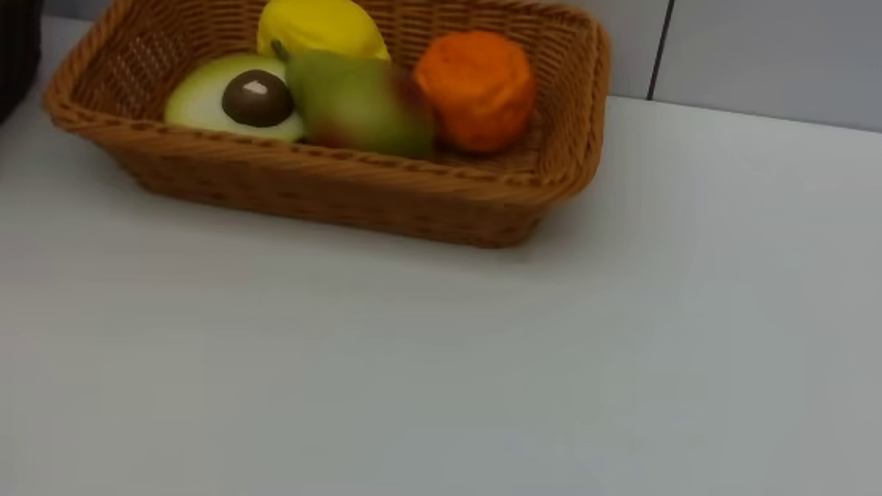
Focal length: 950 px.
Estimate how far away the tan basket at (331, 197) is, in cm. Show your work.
Real span ≈ 29.7 cm
Edge pixels: (66, 58), (603, 138)
Span in the image = √((603 − 66)² + (138 − 58)²) = 543 px
Distance from the camera = focal length × real span ÷ span in the image = 950 × 29.7 ÷ 543 = 52.0 cm
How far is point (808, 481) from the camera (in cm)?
45.9
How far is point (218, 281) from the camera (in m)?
0.517
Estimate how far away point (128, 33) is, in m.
0.563
